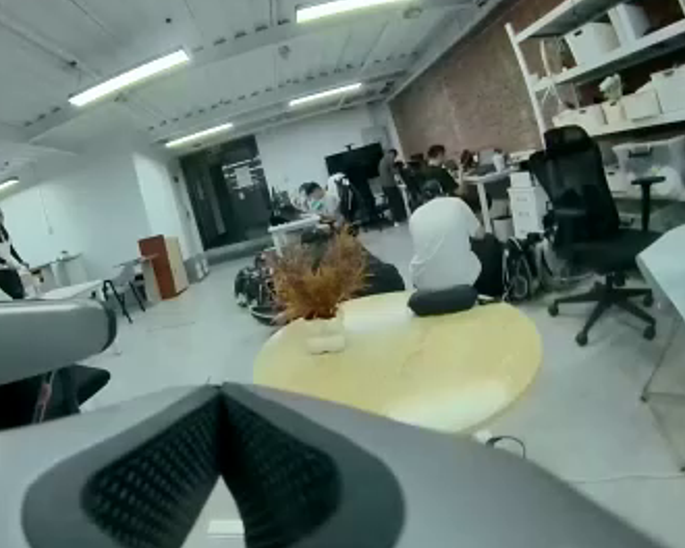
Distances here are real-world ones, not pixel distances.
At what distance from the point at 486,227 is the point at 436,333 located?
3.49 metres

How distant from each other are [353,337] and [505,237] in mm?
3417

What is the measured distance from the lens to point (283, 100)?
4.36 meters

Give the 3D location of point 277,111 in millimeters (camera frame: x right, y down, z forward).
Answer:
(-882, -2523, 4412)

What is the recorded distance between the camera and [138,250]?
145.72 inches

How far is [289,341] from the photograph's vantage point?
764mm

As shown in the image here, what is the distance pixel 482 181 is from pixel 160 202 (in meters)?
4.24

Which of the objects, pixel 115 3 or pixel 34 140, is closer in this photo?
pixel 115 3

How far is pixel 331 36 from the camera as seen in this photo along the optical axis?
328.5cm

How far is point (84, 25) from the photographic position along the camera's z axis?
1368 mm

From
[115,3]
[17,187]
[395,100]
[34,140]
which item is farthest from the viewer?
[395,100]

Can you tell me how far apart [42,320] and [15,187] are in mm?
5580

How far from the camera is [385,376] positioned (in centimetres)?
57.4

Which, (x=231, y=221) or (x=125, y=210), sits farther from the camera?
(x=231, y=221)

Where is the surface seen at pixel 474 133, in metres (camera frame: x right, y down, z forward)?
(1.921, -1.836, 4.261)

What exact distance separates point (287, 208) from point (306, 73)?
2.29 m

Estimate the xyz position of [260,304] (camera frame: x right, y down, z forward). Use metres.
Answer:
(-0.771, 0.304, 2.982)

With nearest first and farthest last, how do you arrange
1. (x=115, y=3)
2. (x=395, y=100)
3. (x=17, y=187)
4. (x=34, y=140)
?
(x=115, y=3) → (x=34, y=140) → (x=17, y=187) → (x=395, y=100)

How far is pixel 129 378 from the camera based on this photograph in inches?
77.75

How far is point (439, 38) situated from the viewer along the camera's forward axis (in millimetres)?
3988

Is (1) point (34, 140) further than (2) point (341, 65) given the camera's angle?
No

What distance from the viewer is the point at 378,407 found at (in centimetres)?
49.3

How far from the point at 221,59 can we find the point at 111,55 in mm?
1154
